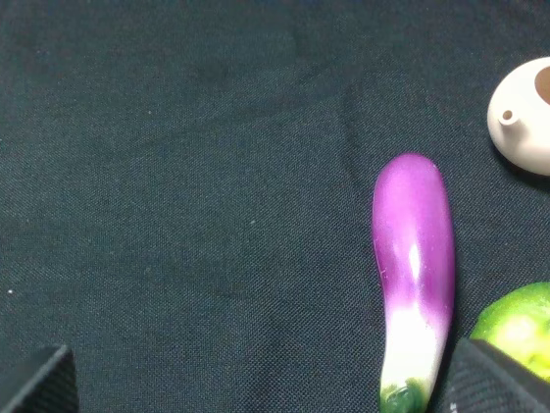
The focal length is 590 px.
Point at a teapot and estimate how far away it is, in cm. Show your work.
Location: (525, 118)
Opposite edges: (518, 67), (518, 166)
Span in the image = 166 - 67 = 99 px
Real span ≈ 7.0 cm
Distance = focal length · real span / span in the image = 590 · 7.0 / 99 = 41.7 cm
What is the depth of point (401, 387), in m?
0.335
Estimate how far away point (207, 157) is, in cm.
45.4
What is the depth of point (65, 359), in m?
0.107
